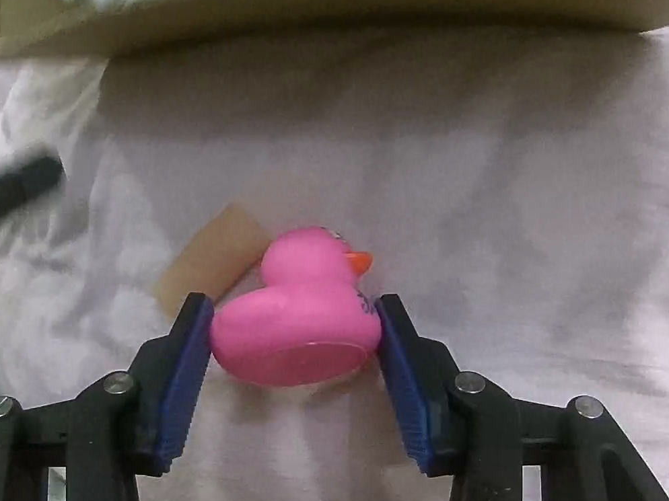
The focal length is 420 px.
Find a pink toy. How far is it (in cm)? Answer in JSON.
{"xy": [307, 327], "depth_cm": 9.5}
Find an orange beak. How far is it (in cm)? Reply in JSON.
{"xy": [359, 261], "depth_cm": 11.9}
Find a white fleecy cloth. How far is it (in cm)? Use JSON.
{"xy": [606, 215], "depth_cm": 10.3}
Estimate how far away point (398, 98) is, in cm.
14.2
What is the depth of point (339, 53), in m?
0.155
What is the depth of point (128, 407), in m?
0.070
